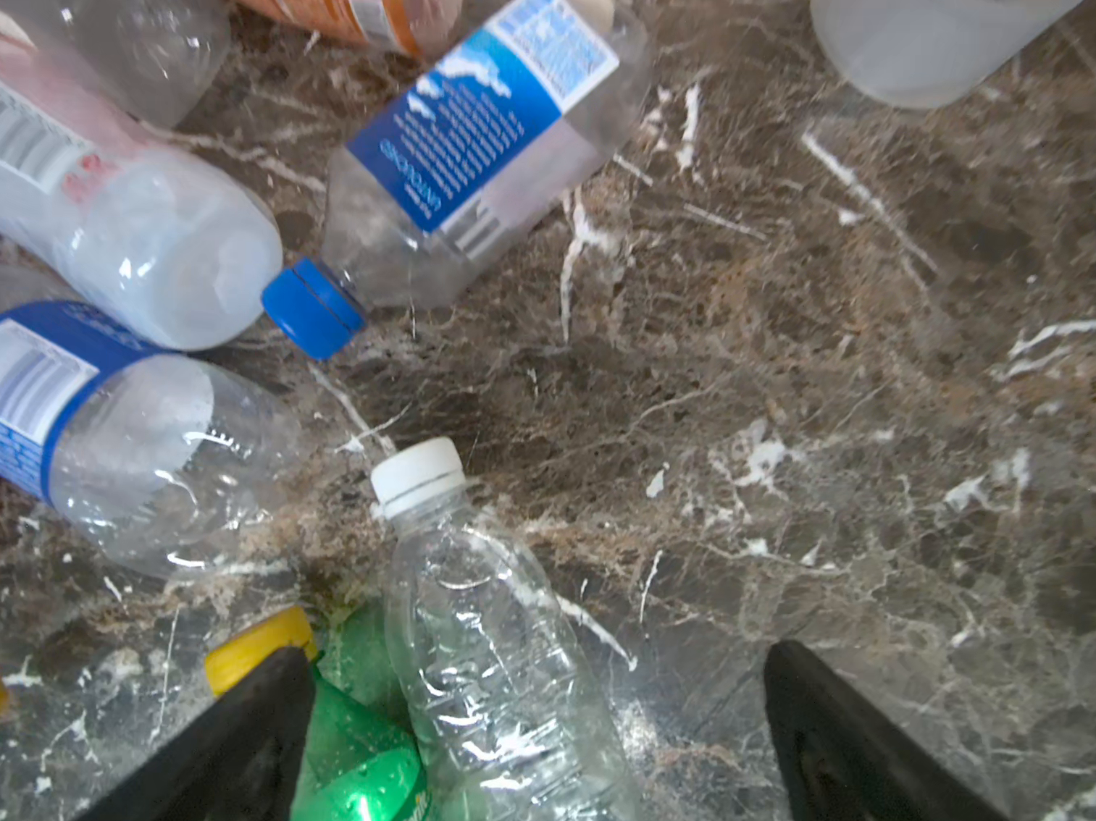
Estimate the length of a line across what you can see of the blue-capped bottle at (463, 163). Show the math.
Physical span: about 16.2 cm
Edge pixels: (283, 329), (631, 10)
Span in pixels = sqrt((631 - 283)^2 + (329 - 10)^2) = 472 px
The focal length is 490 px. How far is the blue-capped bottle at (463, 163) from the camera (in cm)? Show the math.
Distance from the camera = focal length * physical span / span in pixels = 490 * 16.2 / 472 = 16.8 cm
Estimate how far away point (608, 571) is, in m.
0.197
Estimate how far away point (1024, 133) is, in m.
0.232
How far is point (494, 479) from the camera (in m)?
0.199
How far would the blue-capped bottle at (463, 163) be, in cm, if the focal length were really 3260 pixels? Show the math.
Distance from the camera = focal length * physical span / span in pixels = 3260 * 16.2 / 472 = 111.9 cm
